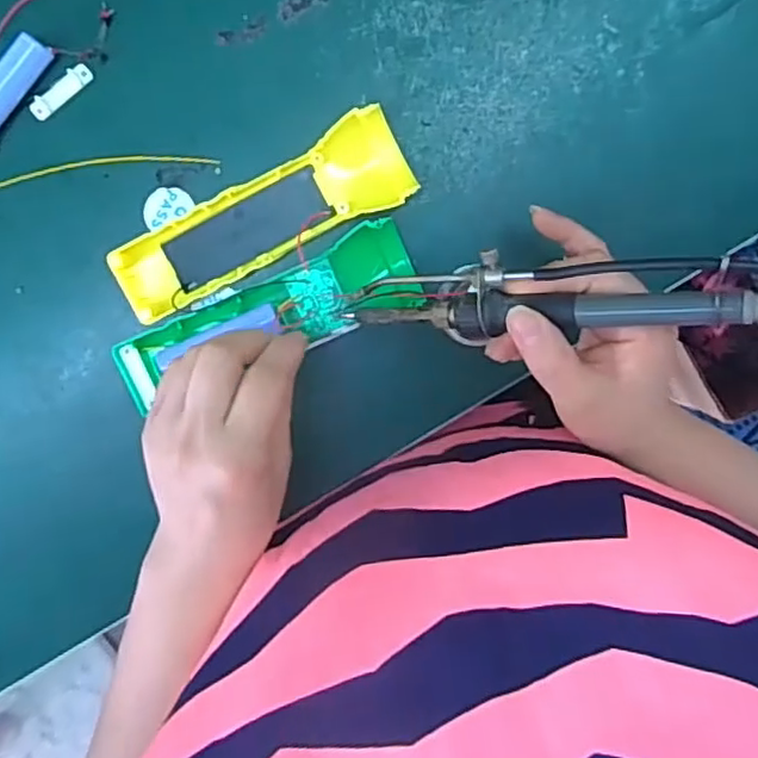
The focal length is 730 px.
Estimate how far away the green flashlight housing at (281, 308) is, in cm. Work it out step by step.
Endpoints: (128, 389), (407, 251)
Actual size ≈ 16.6 cm
Apparent size = √((407 − 128)² + (389 − 251)²) = 311 px
Distance = focal length × actual size ÷ apparent size = 730 × 16.6 ÷ 311 = 39.0 cm
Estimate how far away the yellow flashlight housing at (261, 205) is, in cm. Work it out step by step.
Endpoints: (118, 285), (399, 144)
Actual size ≈ 16.8 cm
Apparent size = √((399 − 118)² + (285 − 144)²) = 314 px
Distance = focal length × actual size ÷ apparent size = 730 × 16.8 ÷ 314 = 39.1 cm
